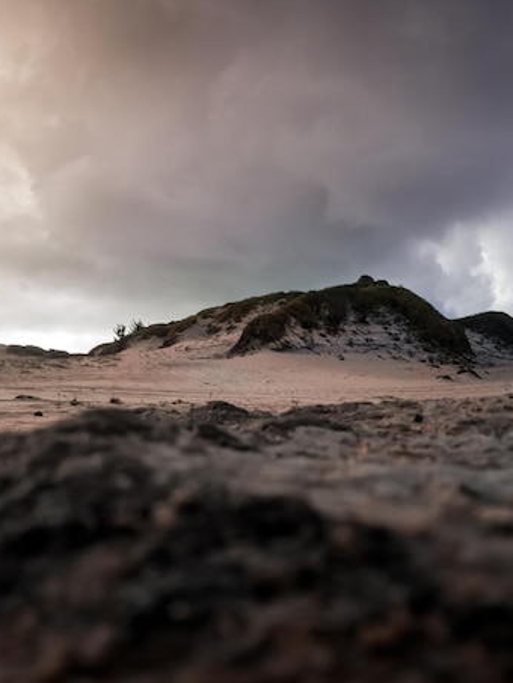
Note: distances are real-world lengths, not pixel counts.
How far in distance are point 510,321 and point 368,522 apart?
3493 centimetres

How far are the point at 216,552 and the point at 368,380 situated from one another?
1297cm

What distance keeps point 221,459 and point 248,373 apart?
1300 centimetres

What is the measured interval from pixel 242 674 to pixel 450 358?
2227 centimetres

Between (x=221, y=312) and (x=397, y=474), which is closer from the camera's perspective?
(x=397, y=474)

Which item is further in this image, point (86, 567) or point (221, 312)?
point (221, 312)

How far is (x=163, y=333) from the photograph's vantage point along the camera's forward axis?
30.8 meters

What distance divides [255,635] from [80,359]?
19.4m

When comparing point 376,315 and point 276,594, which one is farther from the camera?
point 376,315

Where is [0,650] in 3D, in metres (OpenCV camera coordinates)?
(-0.44, 0.53, 0.84)

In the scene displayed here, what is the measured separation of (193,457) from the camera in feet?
4.72

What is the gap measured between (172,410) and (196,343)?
62.6 ft

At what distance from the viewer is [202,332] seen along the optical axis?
89.1 ft

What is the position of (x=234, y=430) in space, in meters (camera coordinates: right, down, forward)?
(-0.09, 0.40, 2.19)

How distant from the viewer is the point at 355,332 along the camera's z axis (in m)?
21.9

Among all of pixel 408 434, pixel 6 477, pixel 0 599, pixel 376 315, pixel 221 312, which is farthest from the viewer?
pixel 221 312

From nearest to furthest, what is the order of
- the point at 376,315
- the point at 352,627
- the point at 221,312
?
the point at 352,627
the point at 376,315
the point at 221,312

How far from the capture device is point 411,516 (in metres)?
1.07

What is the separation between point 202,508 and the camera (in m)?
1.11

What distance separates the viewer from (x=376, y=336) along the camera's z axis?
71.7ft

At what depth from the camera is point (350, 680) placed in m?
0.72

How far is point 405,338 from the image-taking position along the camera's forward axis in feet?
71.9

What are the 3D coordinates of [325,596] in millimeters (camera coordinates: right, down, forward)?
(124, 460, 862)
